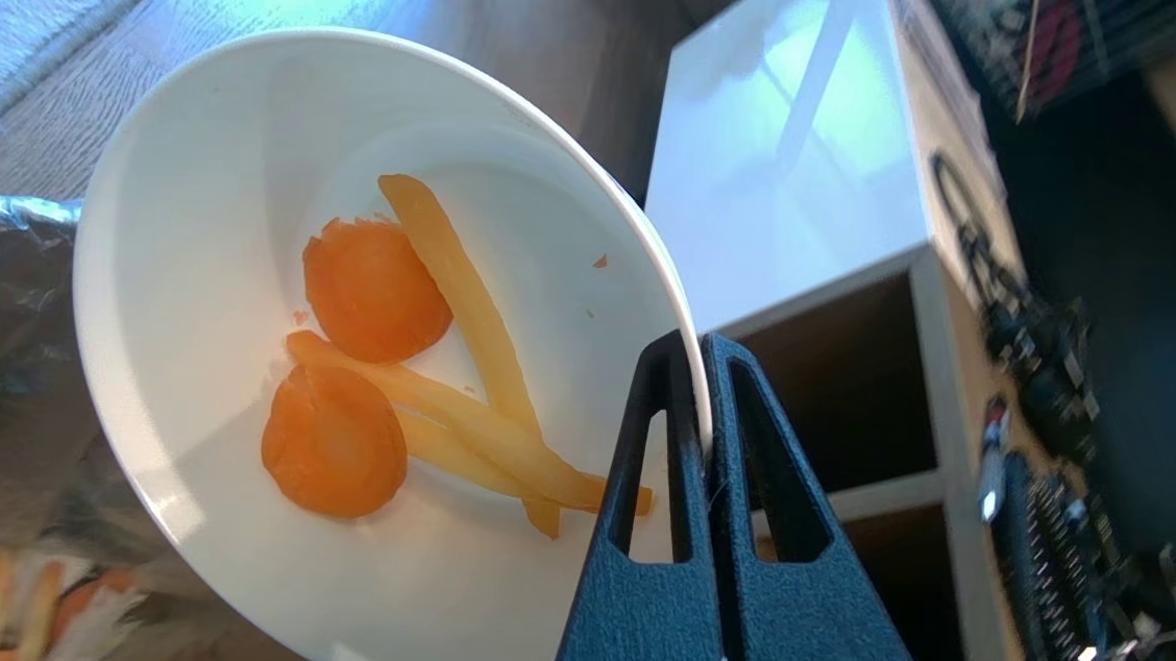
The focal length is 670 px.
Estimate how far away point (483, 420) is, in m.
0.147
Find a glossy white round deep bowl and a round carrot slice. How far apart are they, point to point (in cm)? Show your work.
Glossy white round deep bowl: pixel (415, 595), depth ≈ 14.9 cm
Round carrot slice: pixel (373, 295), depth ≈ 14.2 cm
Gap in the image plane ≈ 6.7 cm
Depth gap = 14.9 - 14.2 = 0.7 cm
Total distance = √(gap in the image plane² + depth gap²) = √(6.7² + 0.7²) = 6.7 cm
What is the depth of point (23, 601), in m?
0.317
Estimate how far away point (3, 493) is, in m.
0.268
